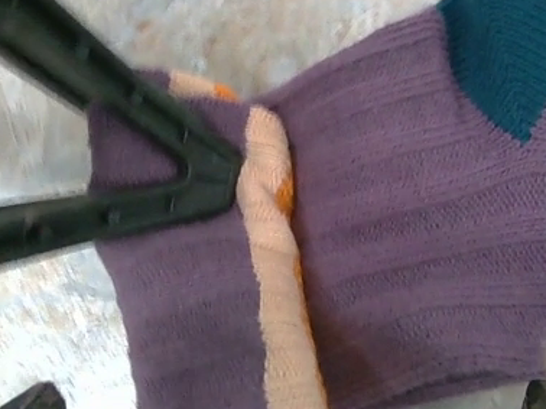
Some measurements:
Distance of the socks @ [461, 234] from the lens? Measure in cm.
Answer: The camera is 12.5 cm from the socks @ [461, 234].
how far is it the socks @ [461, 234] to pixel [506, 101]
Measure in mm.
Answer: About 31 mm.
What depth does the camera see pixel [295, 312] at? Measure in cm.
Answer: About 12.3 cm from the camera.
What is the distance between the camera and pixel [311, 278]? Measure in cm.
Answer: Close to 13.6 cm.
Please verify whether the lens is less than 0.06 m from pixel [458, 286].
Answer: Nope
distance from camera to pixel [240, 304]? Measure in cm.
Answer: That's 11.9 cm.
